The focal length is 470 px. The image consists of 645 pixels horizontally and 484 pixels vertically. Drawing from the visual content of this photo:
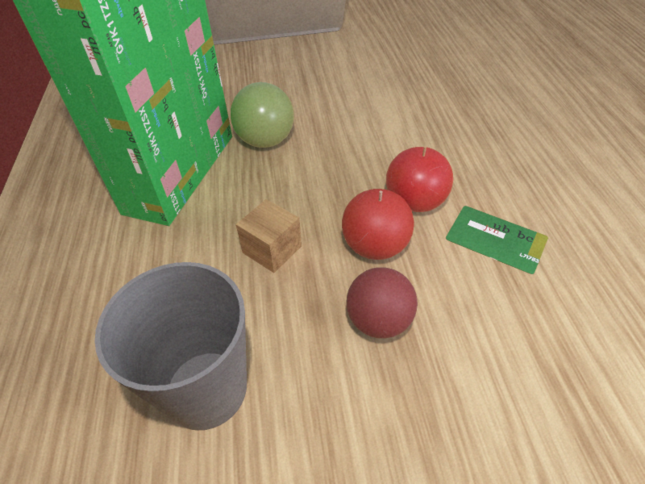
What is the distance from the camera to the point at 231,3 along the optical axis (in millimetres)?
651

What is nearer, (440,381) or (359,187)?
(440,381)

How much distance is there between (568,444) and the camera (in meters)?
0.329

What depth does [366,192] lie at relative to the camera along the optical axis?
0.419m

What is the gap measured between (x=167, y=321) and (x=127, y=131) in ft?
0.539

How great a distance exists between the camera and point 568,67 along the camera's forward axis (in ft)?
2.163

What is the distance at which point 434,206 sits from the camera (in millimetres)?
454

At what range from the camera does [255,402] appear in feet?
1.157

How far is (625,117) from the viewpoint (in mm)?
580

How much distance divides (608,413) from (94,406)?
38.3 centimetres

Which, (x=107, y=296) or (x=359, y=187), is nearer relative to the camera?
(x=107, y=296)

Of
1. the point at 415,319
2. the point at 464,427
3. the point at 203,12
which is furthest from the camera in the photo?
the point at 203,12

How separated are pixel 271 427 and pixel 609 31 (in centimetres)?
77.6

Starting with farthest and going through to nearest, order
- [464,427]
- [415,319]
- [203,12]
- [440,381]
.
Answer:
[203,12] → [415,319] → [440,381] → [464,427]

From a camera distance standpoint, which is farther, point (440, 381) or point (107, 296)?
point (107, 296)

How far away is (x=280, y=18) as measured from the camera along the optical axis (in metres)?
0.695

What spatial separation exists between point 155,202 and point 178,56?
5.38 inches

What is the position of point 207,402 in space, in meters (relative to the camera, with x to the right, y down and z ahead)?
(-0.072, 0.100, 0.292)

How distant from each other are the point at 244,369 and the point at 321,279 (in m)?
0.127

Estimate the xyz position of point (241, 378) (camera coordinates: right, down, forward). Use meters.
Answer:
(-0.056, 0.094, 0.320)

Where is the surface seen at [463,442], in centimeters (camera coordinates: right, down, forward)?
(10.0, 14.3, 33.1)

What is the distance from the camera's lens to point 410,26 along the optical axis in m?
0.750

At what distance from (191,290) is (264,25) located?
1.712 ft
